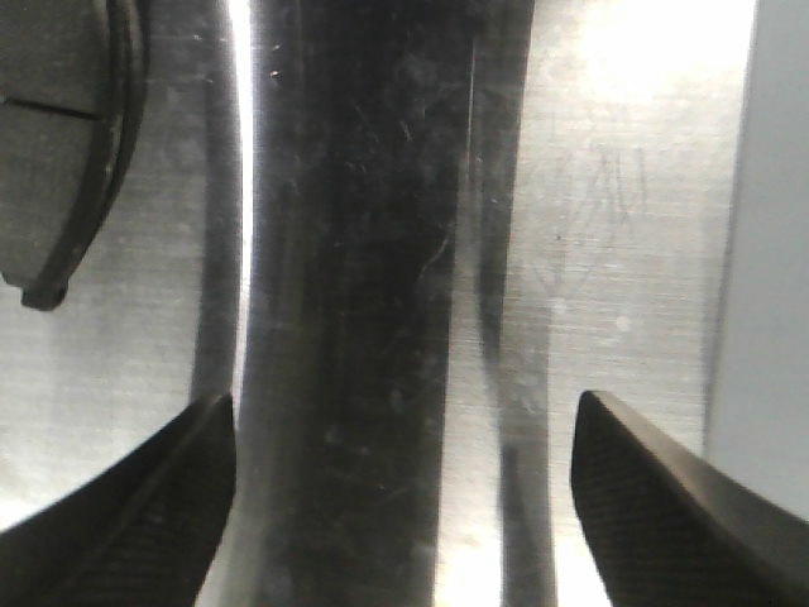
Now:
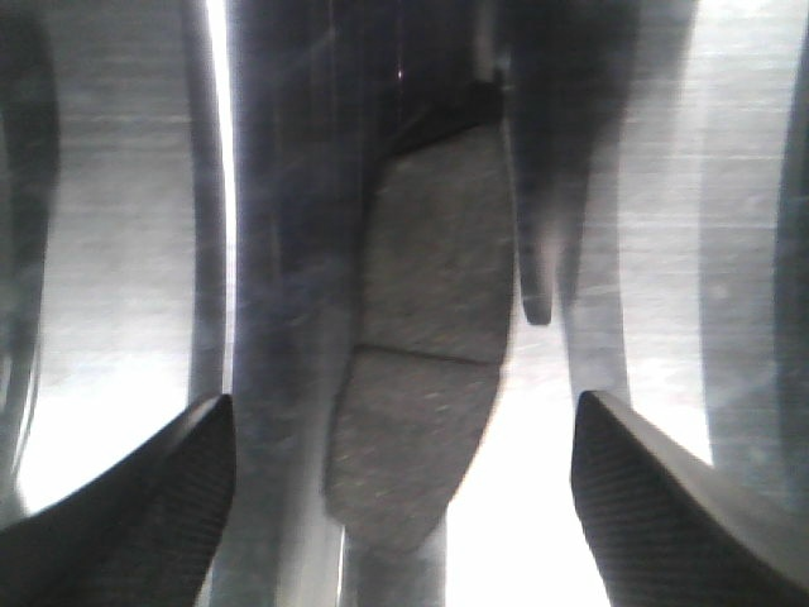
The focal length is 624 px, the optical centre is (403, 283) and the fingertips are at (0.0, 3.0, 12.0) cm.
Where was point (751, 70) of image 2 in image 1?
out of view
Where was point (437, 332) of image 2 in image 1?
[44, 84]
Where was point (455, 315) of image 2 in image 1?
[54, 71]
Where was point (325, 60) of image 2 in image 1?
out of view
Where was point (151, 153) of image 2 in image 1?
out of view
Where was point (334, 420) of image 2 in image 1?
out of view
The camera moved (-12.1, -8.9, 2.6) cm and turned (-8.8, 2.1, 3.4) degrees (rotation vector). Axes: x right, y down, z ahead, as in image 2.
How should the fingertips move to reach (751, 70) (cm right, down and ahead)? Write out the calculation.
Same point in image 1: out of view, so can't triangulate
Depth by eye ~ 13.3 cm
Right of the camera = (x - centre x) * depth / focal length = (751 - 403) * 13.3 / 624 = 7.4 cm
Down from the camera = (y - centre y) * depth / focal length = (70 - 283) * 13.3 / 624 = -4.5 cm
Offset = (right, down, depth) - fingertips = (7.4, -4.5, 13.3) - (0.0, 3.0, 12.0) = (7.4, -7.5, 1.3) cm
If I closed now, would that point be between the fingertips? no
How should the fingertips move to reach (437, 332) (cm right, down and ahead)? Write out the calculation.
Same point in image 1: (44, 84)
Lens distortion: small
With the camera's turn undone = (44, 84) rotated by (8.8, -2.1, -3.4) degrees = (-26, -9)
Parallax in x = -26 - 437 = -463 px
Pixels from centre = -26 - 403 = -429 px
Depth = (focal length * move right - pixels from centre * move ahead) / parallax = (624 * (-12.1) - (-429) * 2.6) / (-463) = (-7550.4 - (-1115.4)) / (-463) = -6435 / (-463) = 13.9 cm
Right of the camera = (x - centre x) * depth / focal length = (437 - 403) * 13.9 / 624 = 0.8 cm
Down from the camera = (y - centre y) * depth / focal length = (332 - 283) * 13.9 / 624 = 1.1 cm
Offset = (right, down, depth) - fingertips = (0.8, 1.1, 13.9) - (0.0, 3.0, 12.0) = (0.8, -1.9, 1.9) cm
If I closed now, would that point be between the fingertips? no
